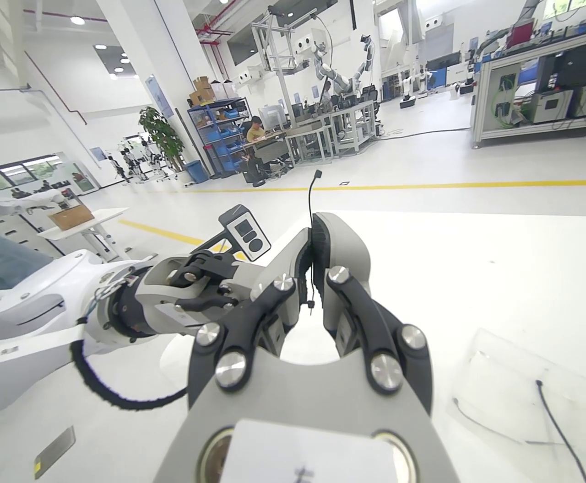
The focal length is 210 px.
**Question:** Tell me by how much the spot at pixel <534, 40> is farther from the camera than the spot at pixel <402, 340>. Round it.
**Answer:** 2.1 meters.

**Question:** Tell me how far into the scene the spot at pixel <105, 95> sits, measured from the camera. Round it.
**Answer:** 5.2 meters.

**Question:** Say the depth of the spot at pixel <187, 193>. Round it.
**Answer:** 4.6 meters.

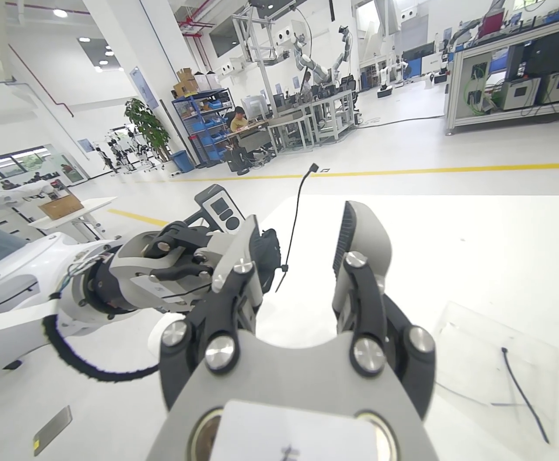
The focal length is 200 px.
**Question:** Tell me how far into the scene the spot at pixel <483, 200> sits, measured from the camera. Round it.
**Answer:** 0.5 meters.

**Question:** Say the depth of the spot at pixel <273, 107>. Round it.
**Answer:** 4.0 meters.

